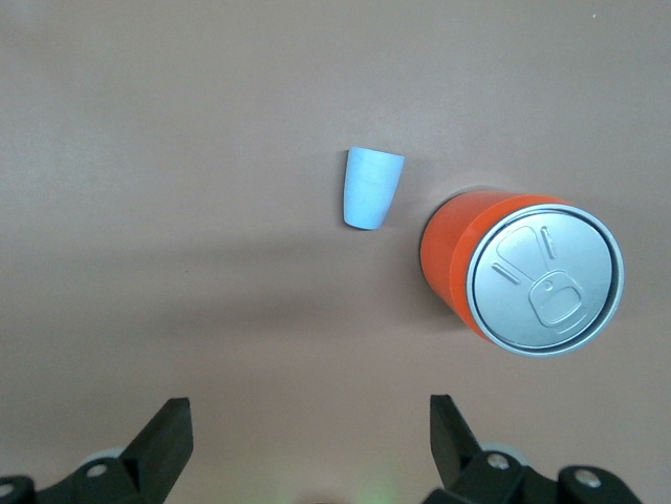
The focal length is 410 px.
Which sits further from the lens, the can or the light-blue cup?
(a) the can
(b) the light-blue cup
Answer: (b)
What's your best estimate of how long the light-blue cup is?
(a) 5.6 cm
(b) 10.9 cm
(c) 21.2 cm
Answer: (b)
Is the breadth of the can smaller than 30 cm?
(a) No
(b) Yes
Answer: (b)
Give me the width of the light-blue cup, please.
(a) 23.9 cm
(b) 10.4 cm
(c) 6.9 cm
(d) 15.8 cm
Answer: (c)
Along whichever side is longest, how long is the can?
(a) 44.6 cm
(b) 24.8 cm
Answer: (b)
